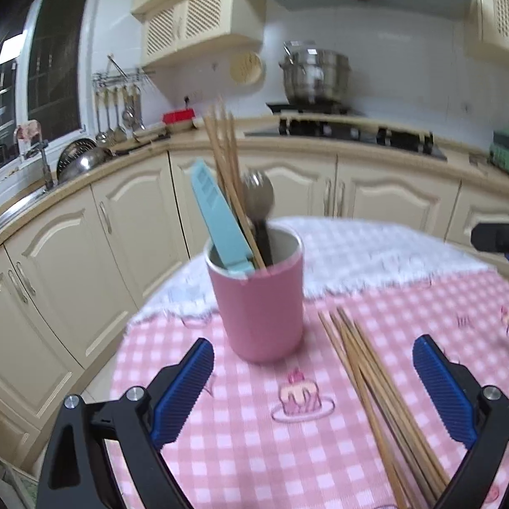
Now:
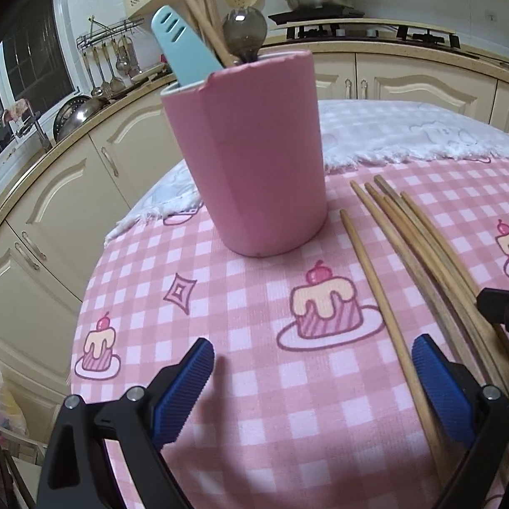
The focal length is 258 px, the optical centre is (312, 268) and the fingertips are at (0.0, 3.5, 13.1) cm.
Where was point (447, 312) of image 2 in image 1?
[373, 402]
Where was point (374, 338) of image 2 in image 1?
[328, 416]
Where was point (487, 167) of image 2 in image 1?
[426, 291]
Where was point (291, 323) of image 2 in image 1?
[279, 406]
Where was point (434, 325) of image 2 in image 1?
[362, 410]
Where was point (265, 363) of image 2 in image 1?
[265, 429]
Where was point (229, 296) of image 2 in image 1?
[240, 387]
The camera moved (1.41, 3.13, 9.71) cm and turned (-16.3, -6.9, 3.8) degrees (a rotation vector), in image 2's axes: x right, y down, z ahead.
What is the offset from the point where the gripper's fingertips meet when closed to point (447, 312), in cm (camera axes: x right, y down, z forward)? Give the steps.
Match in image 1: (373, 402)
Lens distortion: significant, but it mostly cancels in the depth
Corrected for the turn = (373, 402) rotated by (16.3, 6.9, -3.8) degrees = (405, 317)
Parallax in x = 405 - 447 = -42 px
Pixels from centre = 405 - 312 = 93 px
Depth = (focal length * move right - pixels from centre * move ahead) / parallax = (258 * 1.41 - 93 * 9.71) / (-42) = (363.78 - 903.03) / (-42) = -539.25 / (-42) = 12.8 cm
Right of the camera: about 7.5 cm
Down from the camera: about 2.5 cm
From the fingertips = (right, down, depth) - fingertips = (7.5, 2.5, 12.8) - (0.0, 3.5, 13.1) = (7.5, -1.0, -0.3) cm
Would closing now pinch that exact spot? no
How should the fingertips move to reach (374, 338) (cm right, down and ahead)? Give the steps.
Match in image 1: (328, 416)
Lens distortion: significant, but it mostly cancels in the depth
Corrected for the turn = (328, 416) rotated by (16.3, 6.9, -3.8) degrees = (363, 329)
Parallax in x = 363 - 374 = -11 px
Pixels from centre = 363 - 312 = 51 px
Depth = (focal length * move right - pixels from centre * move ahead) / parallax = (258 * 1.41 - 51 * 9.71) / (-11) = (363.78 - 495.21) / (-11) = -131.43 / (-11) = 11.9 cm
Right of the camera: about 3.0 cm
Down from the camera: about 3.4 cm
From the fingertips = (right, down, depth) - fingertips = (3.0, 3.4, 11.9) - (0.0, 3.5, 13.1) = (3.0, -0.1, -1.2) cm
Would closing now pinch that exact spot? maybe
